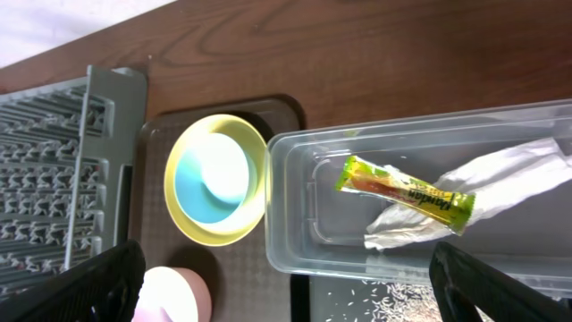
lateral offset of the white napkin at (517, 173) from the gripper fingers, in inches?
Right: 8.5 inches.
what sideways move puts the gripper in line with the yellow plate at (225, 124), in inches?
Left: 3.4 inches.
how far do I still have to push forward to be even with the white napkin at (517, 173)
I need it in inches.
6.6 inches.
What's the distance from my viewpoint to the yellow plate at (225, 124), in inches?
16.5 inches.
